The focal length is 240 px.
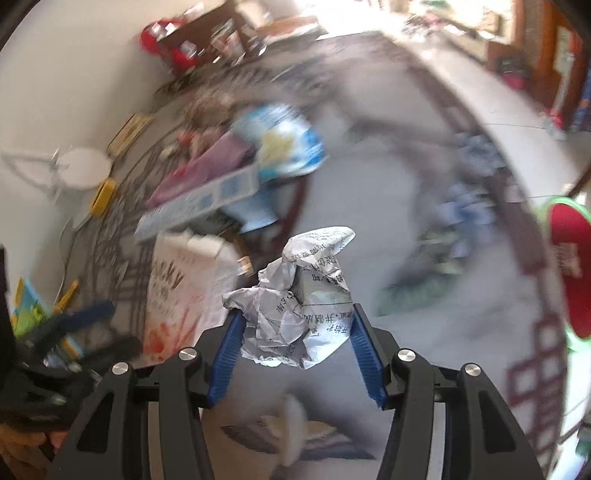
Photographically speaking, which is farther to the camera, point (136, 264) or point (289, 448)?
point (136, 264)

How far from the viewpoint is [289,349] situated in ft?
0.345

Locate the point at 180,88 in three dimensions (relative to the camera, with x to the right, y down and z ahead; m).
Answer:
(-0.413, -0.555, 0.658)

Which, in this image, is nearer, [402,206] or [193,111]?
[402,206]

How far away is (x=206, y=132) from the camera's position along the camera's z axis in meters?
0.277

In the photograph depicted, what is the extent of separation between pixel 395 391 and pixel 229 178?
20.2 cm

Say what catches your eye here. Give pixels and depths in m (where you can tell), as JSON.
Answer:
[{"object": "crumpled paper", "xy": [299, 300], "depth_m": 0.103}, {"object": "table", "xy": [373, 207], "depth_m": 0.204}, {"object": "red bin", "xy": [578, 276]}, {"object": "white round lamp", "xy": [84, 170]}]

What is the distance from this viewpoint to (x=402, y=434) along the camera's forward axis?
3.9 centimetres

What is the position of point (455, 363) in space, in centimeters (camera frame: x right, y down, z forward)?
(11.9, 9.0, 12.9)

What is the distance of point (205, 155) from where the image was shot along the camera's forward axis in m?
0.242

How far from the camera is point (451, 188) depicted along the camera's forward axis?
0.187m

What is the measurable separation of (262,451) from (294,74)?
1.740 feet

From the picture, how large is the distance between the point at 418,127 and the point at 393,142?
45mm

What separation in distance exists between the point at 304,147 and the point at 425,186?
13.2 centimetres

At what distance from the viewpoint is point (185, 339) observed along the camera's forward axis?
144mm

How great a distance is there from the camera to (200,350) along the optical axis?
0.259 ft

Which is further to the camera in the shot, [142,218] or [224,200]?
[142,218]

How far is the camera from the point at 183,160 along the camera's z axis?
1.111ft
